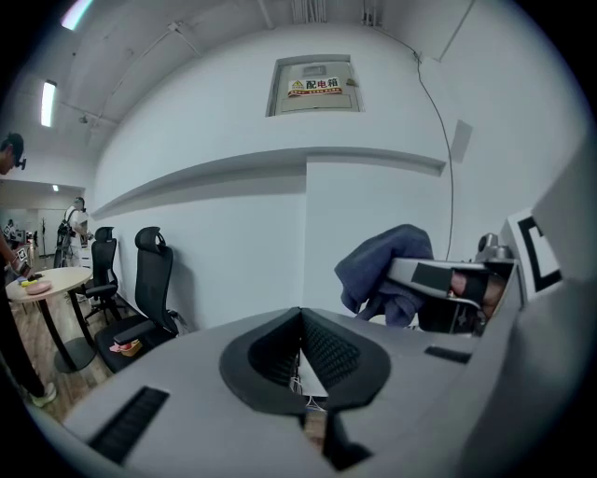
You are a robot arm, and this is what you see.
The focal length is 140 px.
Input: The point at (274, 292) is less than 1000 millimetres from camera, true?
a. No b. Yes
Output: b.
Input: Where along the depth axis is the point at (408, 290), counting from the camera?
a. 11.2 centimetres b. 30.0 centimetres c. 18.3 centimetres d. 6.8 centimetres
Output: a.
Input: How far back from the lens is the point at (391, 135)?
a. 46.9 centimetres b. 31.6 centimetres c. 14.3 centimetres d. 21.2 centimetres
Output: a.
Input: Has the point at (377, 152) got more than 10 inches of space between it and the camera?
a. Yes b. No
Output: a.
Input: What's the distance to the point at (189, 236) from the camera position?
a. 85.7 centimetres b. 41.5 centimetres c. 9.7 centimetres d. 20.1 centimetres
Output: a.
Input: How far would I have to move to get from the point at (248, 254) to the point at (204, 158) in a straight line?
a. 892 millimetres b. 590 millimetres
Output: b.
